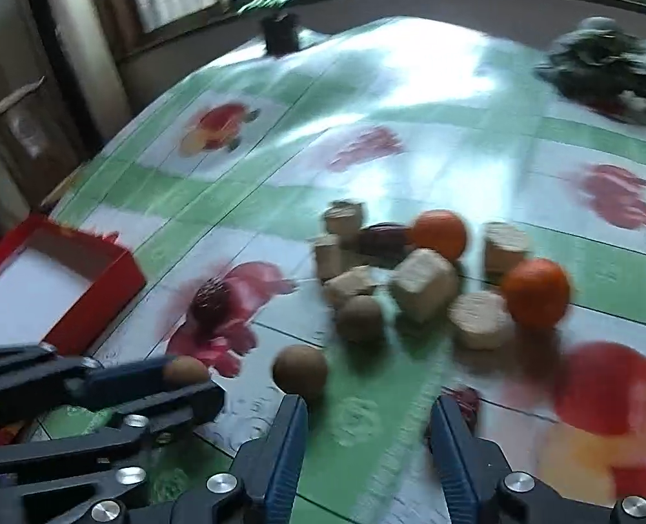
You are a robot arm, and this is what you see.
I need to know which is nearer the camera, the point at [46, 140] or the point at [406, 333]. Tell me briefly.
the point at [406, 333]
Estimate depth: the point at [361, 359]. Answer in a sentence.
It's about 7.1 inches away.
Identify the one closer to the camera: the point at [87, 347] or the point at [235, 494]. Tell me briefly.
The point at [235, 494], it seems.
Do you think the point at [95, 403] or the point at [558, 220] is closer to the camera? Tell me briefly.
The point at [95, 403].
